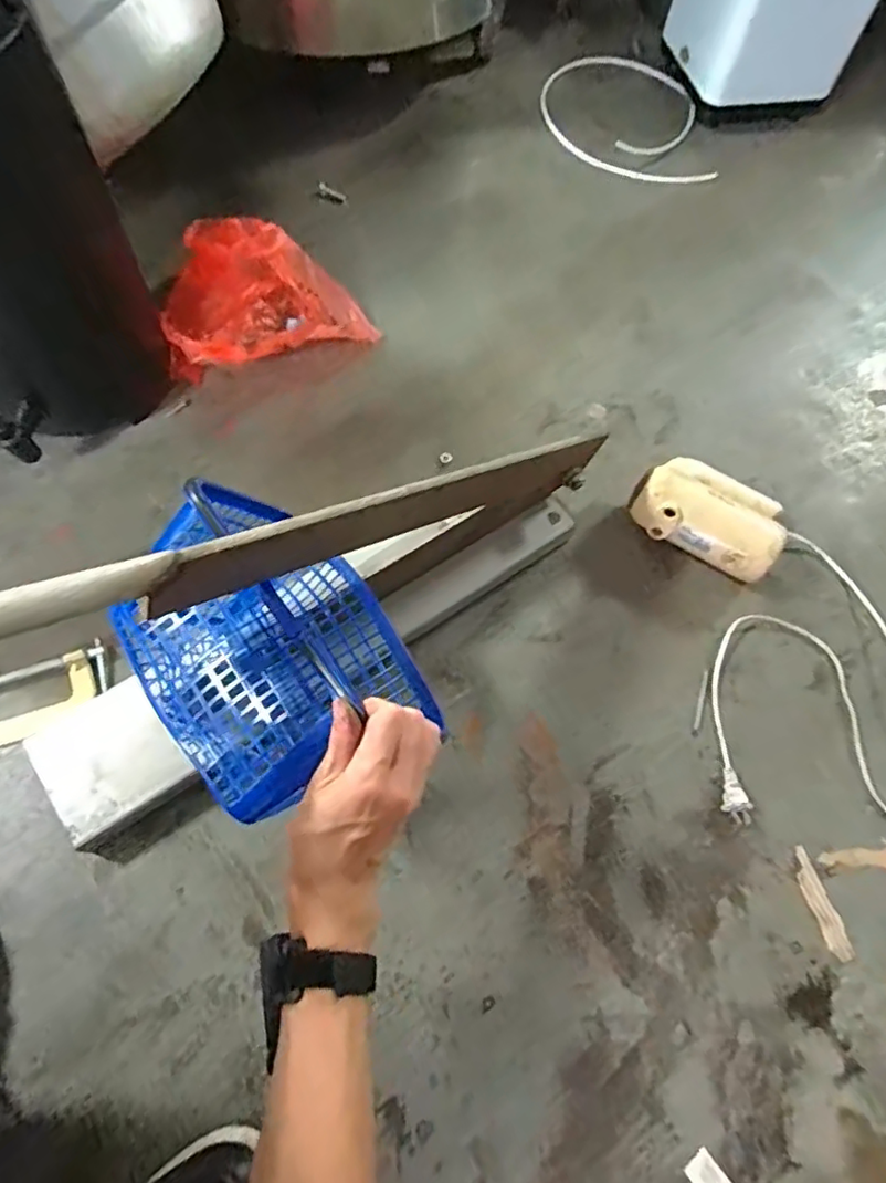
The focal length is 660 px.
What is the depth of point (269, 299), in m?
0.812
